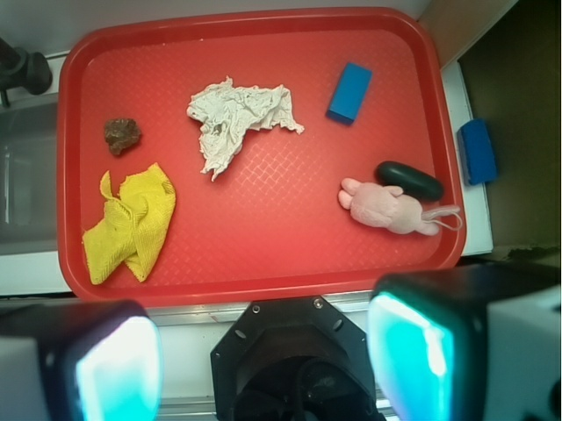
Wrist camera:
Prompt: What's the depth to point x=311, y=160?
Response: around 28.6 cm

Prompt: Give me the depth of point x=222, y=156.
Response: around 25.9 cm

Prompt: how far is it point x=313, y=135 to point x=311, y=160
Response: around 2.6 cm

